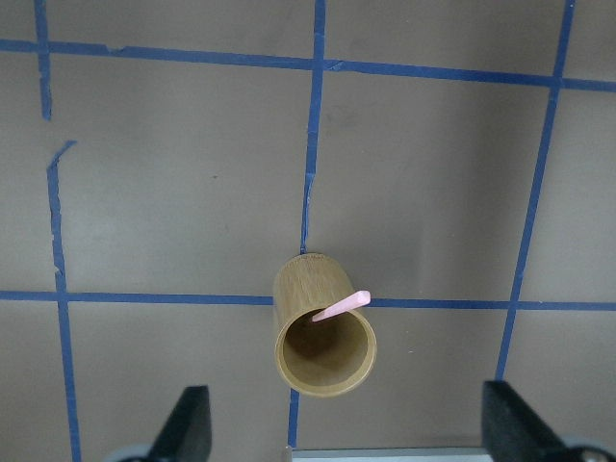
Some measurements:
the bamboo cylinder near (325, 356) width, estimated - 8 centimetres.
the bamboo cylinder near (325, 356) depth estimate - 41 centimetres.
